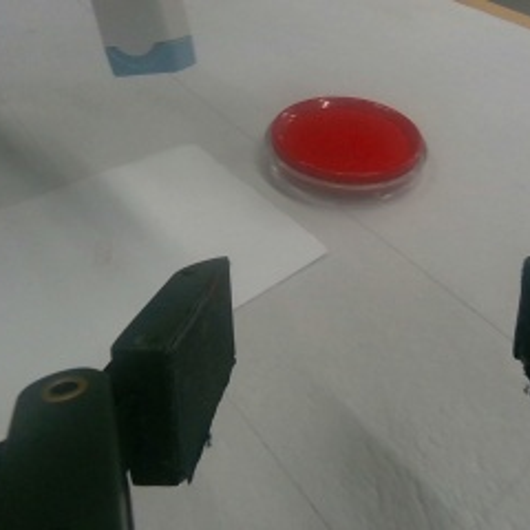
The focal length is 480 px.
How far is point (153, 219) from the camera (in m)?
0.205
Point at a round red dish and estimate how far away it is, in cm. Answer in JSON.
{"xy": [347, 146], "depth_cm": 23.2}
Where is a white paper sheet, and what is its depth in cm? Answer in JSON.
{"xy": [3, 299], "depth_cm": 16.9}
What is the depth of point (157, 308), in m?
0.077
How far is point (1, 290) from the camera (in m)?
0.172
